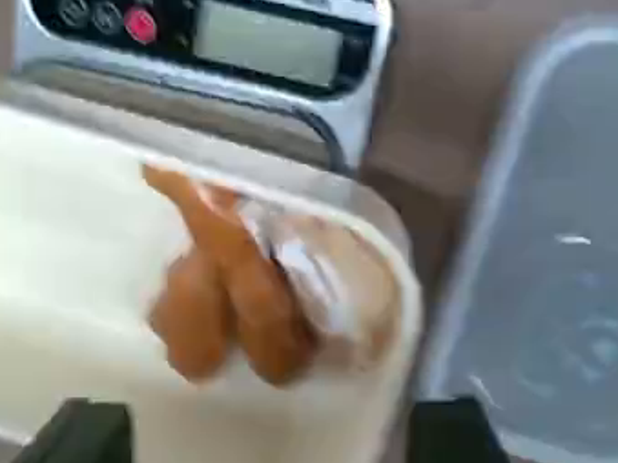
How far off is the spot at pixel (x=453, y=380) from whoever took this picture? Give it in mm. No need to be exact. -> 319 mm
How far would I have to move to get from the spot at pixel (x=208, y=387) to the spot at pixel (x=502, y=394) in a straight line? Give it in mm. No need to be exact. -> 131 mm
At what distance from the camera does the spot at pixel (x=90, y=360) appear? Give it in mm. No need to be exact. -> 289 mm
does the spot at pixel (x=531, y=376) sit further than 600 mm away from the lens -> No
